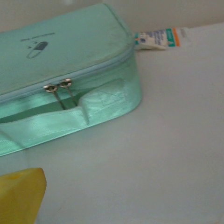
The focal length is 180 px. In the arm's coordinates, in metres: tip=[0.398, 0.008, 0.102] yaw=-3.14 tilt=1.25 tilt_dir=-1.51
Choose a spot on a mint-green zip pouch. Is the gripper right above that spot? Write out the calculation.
Mint-green zip pouch: pixel (55, 70)
Spot straight below the gripper: (153, 223)
Error right in the image ≈ -0.087 m
Error up in the image ≈ 0.123 m
Image right, in the arm's axes = (cos(yaw), sin(yaw)) = (cos(-3.14), sin(-3.14)) = (-1.000, -0.002)
Image up, in the arm's axes = (-sin(yaw), cos(yaw)) = (0.002, -1.000)
Move = error right * image right + error up * image up = -0.087 * (-1.000, -0.002) + 0.123 * (0.002, -1.000) = (0.087, -0.123) m
Goal = tip + move = (0.398, 0.008) + (0.087, -0.123) = (0.485, -0.115) m
Distance to move = sqrt(0.087^2 + (-0.123)^2) = 0.151 m
Lined up (within 0.02 m)? 0.151 >= 0.02, so no
